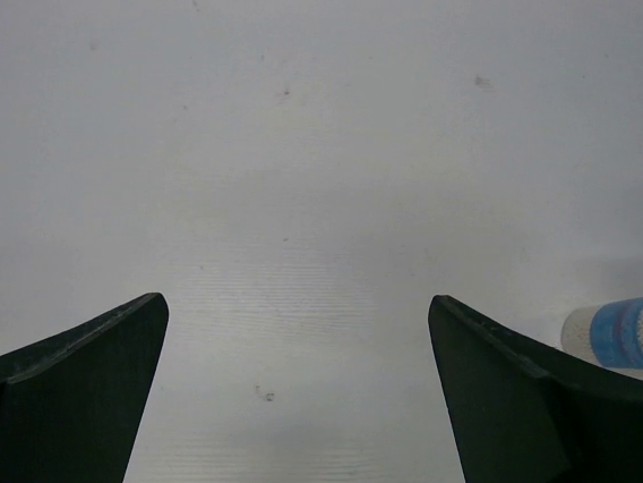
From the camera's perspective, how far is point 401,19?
1.469ft

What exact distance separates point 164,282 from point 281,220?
11.0 centimetres

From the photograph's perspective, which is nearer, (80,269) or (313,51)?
(80,269)

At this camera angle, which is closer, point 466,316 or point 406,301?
point 466,316

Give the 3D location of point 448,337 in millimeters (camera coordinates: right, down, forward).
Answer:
(37, 28, 129)

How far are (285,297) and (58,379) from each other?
0.930ft

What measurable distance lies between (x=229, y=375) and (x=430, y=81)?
1.073ft

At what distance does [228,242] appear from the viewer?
37.6 cm

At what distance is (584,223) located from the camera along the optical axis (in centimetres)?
40.0

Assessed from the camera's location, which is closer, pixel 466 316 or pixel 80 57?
pixel 466 316

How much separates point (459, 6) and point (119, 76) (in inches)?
13.55

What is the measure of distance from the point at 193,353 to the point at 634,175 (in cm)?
42.9

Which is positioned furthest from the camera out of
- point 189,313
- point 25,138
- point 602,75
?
point 602,75

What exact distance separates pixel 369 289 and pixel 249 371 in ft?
0.388

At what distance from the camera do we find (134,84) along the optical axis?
41.1cm

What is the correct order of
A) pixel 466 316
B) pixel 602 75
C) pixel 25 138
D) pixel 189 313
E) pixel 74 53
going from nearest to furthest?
pixel 466 316 → pixel 189 313 → pixel 25 138 → pixel 74 53 → pixel 602 75

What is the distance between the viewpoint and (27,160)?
38.5cm

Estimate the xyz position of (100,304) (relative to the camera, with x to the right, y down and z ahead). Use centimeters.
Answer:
(-18.1, 5.1, 35.6)

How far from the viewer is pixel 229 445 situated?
0.333 metres

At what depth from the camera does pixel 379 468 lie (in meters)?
0.335

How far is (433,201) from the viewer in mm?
397

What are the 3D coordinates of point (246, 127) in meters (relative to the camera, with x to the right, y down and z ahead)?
(-0.069, -0.104, 0.405)

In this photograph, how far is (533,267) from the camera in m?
0.386
